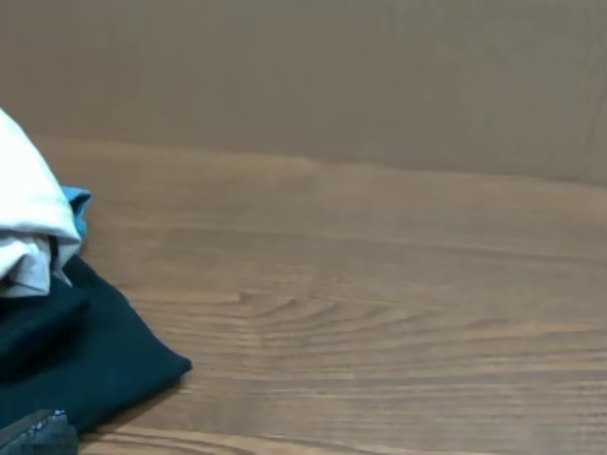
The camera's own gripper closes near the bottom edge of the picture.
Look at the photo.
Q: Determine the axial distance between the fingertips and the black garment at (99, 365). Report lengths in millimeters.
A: 165 mm
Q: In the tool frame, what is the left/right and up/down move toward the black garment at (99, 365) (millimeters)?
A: 130 mm to the left, 115 mm down
